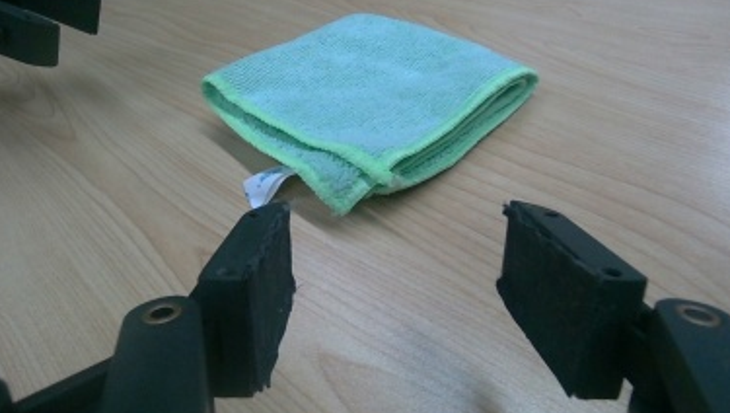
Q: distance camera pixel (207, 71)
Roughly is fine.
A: around 11 in
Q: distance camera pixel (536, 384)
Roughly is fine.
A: around 5 in
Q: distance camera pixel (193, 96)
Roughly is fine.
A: around 11 in
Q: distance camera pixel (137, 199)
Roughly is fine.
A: around 8 in
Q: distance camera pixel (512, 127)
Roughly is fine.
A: around 8 in
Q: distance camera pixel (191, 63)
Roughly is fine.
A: around 12 in
